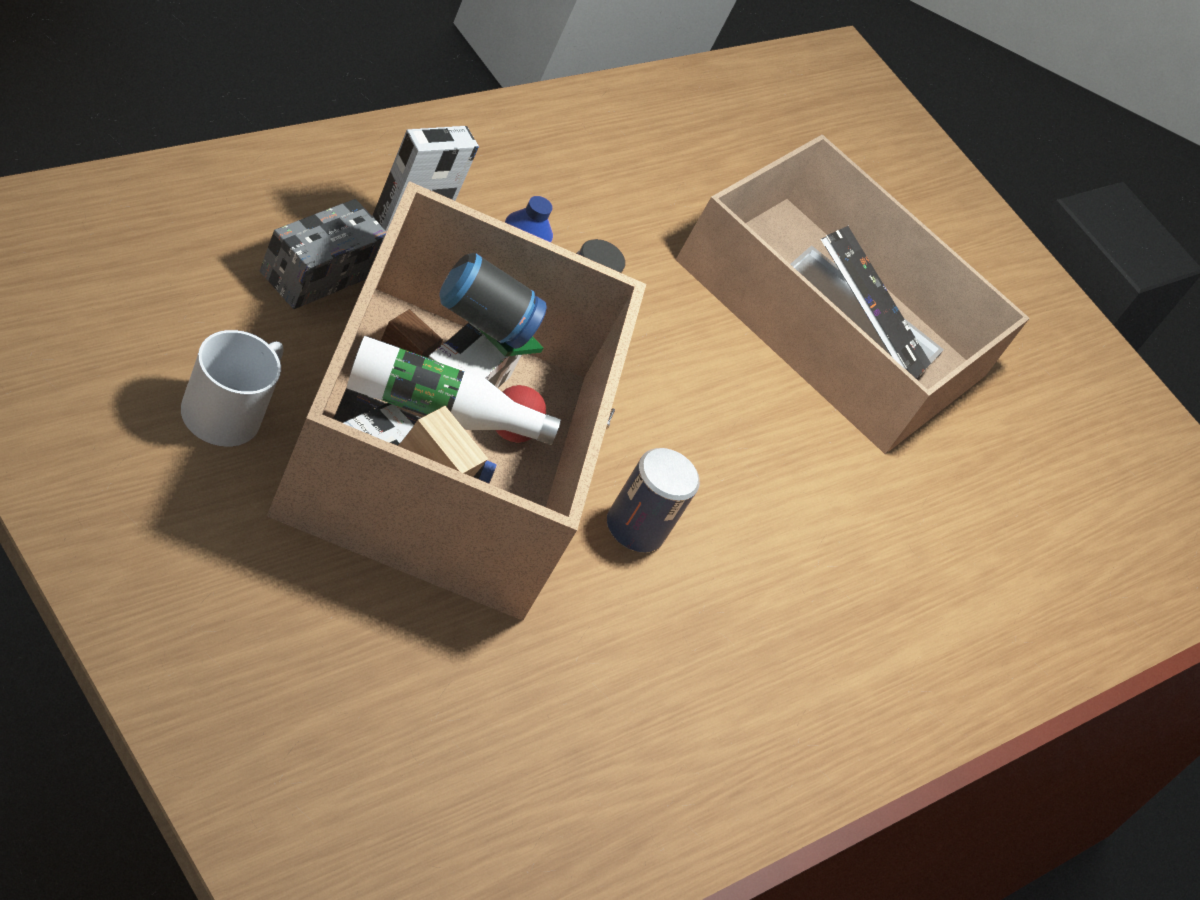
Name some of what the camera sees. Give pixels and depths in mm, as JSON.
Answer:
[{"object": "bottle", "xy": [441, 390], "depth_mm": 2185}, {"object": "can", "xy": [652, 500], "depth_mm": 2270}]

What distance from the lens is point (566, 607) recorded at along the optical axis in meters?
2.251

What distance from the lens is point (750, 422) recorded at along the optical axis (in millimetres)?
2545

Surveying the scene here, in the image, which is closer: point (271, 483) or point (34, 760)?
point (271, 483)

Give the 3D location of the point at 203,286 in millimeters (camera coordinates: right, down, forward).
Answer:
(-460, -190, 2353)

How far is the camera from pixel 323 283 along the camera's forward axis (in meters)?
2.384

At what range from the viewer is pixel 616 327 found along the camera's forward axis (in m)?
2.375

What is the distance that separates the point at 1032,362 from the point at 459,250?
897mm

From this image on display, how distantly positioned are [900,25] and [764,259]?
6.801 feet

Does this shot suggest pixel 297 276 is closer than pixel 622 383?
Yes

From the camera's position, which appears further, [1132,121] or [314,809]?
[1132,121]

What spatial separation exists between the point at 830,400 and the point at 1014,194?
70.17 inches

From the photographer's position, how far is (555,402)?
2.439 m

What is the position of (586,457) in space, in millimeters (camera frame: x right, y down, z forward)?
(-14, 8, 2166)

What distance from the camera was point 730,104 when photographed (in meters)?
2.948

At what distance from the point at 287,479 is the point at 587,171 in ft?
2.600

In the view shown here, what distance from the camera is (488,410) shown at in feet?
7.202

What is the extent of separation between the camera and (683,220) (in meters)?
2.745
